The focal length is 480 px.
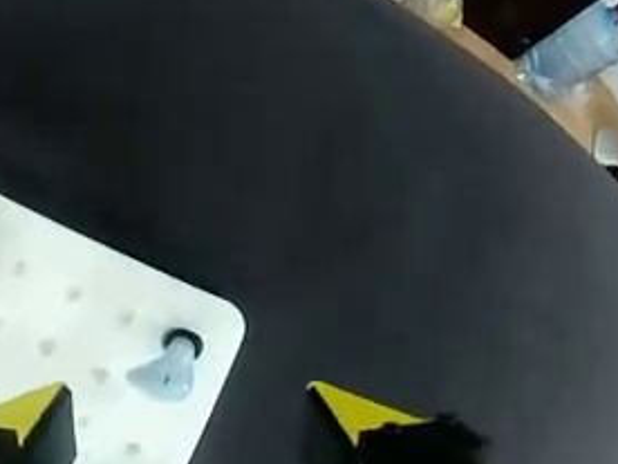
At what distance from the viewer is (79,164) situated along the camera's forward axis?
15.4cm

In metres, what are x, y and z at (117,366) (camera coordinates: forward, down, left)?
(0.143, 0.045, 0.062)

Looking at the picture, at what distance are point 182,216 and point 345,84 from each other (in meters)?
0.10

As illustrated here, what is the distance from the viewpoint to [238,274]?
6.74 inches

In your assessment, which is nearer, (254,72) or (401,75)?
(254,72)

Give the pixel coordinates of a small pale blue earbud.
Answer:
(169,368)

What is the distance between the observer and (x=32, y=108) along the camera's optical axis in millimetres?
150

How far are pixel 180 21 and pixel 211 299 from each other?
0.12m

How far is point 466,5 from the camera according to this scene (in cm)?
130.3

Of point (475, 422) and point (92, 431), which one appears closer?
point (92, 431)

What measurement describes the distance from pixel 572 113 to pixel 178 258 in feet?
5.73

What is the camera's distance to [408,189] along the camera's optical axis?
21.1cm

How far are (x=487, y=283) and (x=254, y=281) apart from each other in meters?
0.12

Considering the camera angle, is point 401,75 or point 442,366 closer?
point 442,366

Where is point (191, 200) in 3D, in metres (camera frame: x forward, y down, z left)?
(0.169, -0.011, 0.043)

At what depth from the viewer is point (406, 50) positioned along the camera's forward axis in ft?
0.75

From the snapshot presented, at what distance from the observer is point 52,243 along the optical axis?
141 mm

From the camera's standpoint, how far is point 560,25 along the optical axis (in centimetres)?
120.1
